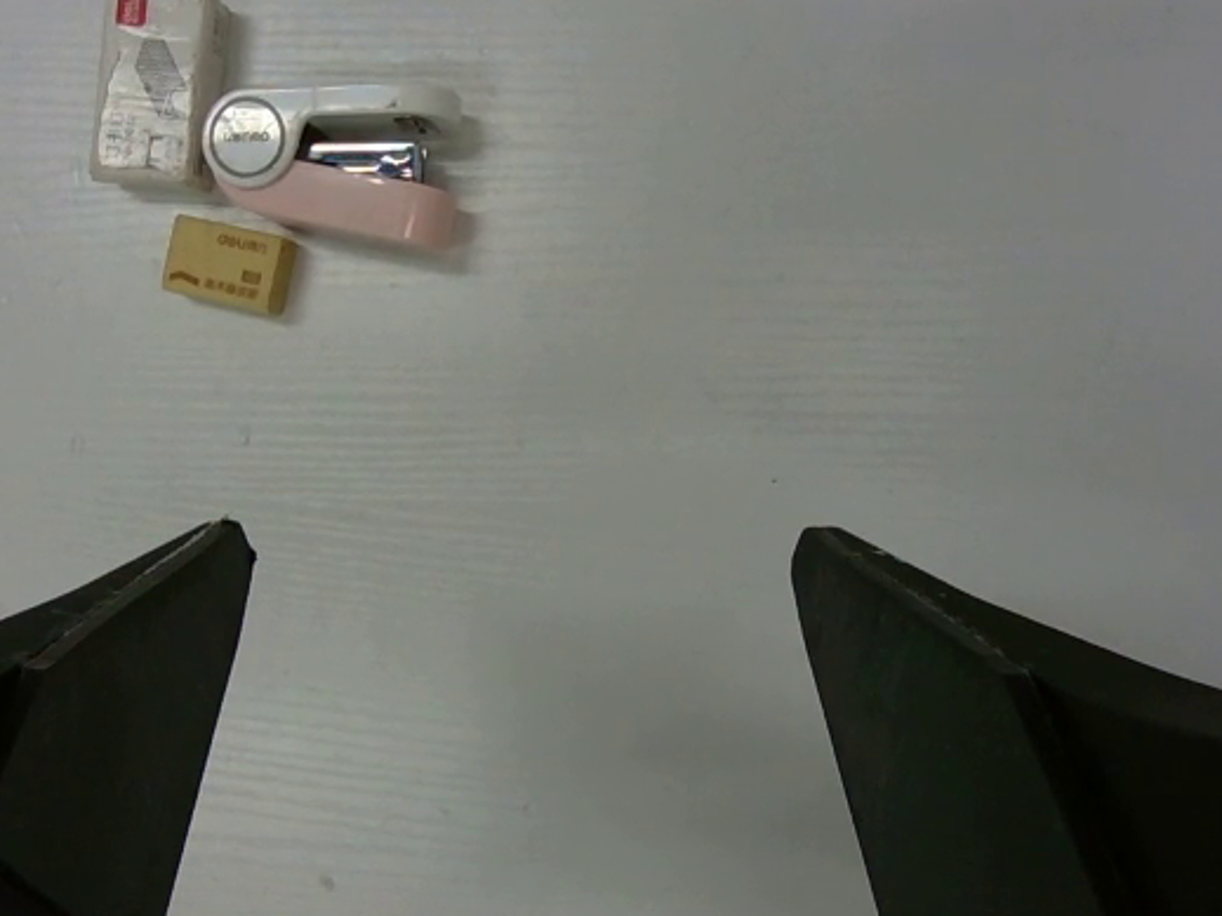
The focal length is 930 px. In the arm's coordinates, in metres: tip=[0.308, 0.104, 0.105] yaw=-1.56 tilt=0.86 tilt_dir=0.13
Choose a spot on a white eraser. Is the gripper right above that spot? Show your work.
White eraser: at (163, 29)
Spot straight below the gripper: (572, 488)
Offset right in the image: about -0.110 m
Offset up in the image: about 0.126 m
Image right, in the arm's axes = (cos(yaw), sin(yaw)) = (cos(-1.56), sin(-1.56)) = (0.011, -1.000)
Image up, in the arm's axes = (-sin(yaw), cos(yaw)) = (1.000, 0.011)
Move = offset right * image right + offset up * image up = -0.110 * (0.011, -1.000) + 0.126 * (1.000, 0.011) = (0.125, 0.111) m
Goal = tip + move = (0.308, 0.104) + (0.125, 0.111) = (0.433, 0.215) m
Distance to move = sqrt(0.125^2 + 0.111^2) = 0.167 m
Lined up (within 0.02 m)? 0.167 >= 0.02, so no
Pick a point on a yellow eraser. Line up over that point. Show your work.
Yellow eraser: at (222, 264)
Spot straight below the gripper: (572, 488)
Offset right in the image: about -0.095 m
Offset up in the image: about 0.062 m
Image right, in the arm's axes = (cos(yaw), sin(yaw)) = (cos(-1.56), sin(-1.56)) = (0.011, -1.000)
Image up, in the arm's axes = (-sin(yaw), cos(yaw)) = (1.000, 0.011)
Move = offset right * image right + offset up * image up = -0.095 * (0.011, -1.000) + 0.062 * (1.000, 0.011) = (0.061, 0.096) m
Goal = tip + move = (0.308, 0.104) + (0.061, 0.096) = (0.369, 0.200) m
Distance to move = sqrt(0.061^2 + 0.096^2) = 0.114 m
Already lined up (within 0.02 m)? 0.114 >= 0.02, so no
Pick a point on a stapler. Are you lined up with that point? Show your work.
Stapler: at (330, 158)
Spot straight below the gripper: (572, 488)
Offset right in the image: about -0.060 m
Offset up in the image: about 0.087 m
Image right, in the arm's axes = (cos(yaw), sin(yaw)) = (cos(-1.56), sin(-1.56)) = (0.011, -1.000)
Image up, in the arm's axes = (-sin(yaw), cos(yaw)) = (1.000, 0.011)
Move = offset right * image right + offset up * image up = -0.060 * (0.011, -1.000) + 0.087 * (1.000, 0.011) = (0.086, 0.061) m
Goal = tip + move = (0.308, 0.104) + (0.086, 0.061) = (0.394, 0.165) m
Distance to move = sqrt(0.086^2 + 0.061^2) = 0.105 m
Lined up (within 0.02 m)? 0.105 >= 0.02, so no
